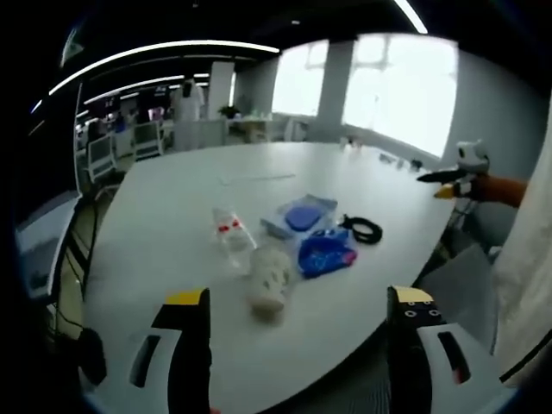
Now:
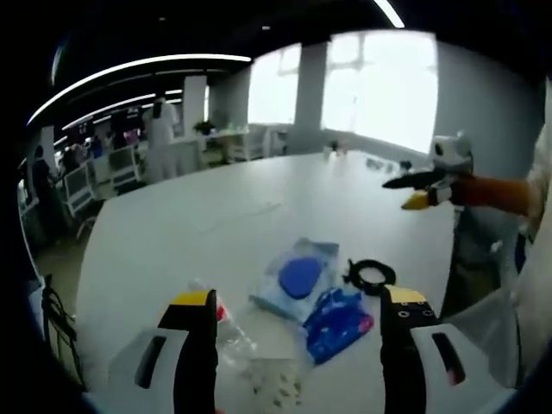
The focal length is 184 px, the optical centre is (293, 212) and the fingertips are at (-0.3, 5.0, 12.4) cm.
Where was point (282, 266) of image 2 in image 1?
[289, 210]
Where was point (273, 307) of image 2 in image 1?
[278, 231]
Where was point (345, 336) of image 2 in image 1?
[332, 262]
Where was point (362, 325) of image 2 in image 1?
[347, 256]
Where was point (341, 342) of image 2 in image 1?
[328, 266]
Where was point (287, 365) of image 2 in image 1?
[281, 252]
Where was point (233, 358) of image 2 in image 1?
[239, 261]
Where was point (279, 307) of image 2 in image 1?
[282, 230]
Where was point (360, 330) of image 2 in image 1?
[344, 261]
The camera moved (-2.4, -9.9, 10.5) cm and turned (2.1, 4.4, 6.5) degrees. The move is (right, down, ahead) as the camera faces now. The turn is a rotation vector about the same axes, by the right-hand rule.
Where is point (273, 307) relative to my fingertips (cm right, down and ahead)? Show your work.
In image 1: (278, 231)
Lens distortion: too large to triangulate
Depth by eye: about 27.0 cm
Right of the camera: about -3.2 cm
Down from the camera: about 15.4 cm
Offset = (right, down, depth) - fingertips = (-3.2, 15.4, 27.0) - (-0.3, 5.0, 12.4) = (-2.9, 10.4, 14.6) cm
Would the fingertips close on that exact spot? no
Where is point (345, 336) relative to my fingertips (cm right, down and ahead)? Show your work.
In image 1: (332, 262)
Lens distortion: too large to triangulate
Depth by eye: about 23.6 cm
Right of the camera: about 8.3 cm
Down from the camera: about 19.8 cm
Offset = (right, down, depth) - fingertips = (8.3, 19.8, 23.6) - (-0.3, 5.0, 12.4) = (8.6, 14.8, 11.2) cm
Would the fingertips close on that exact spot? no
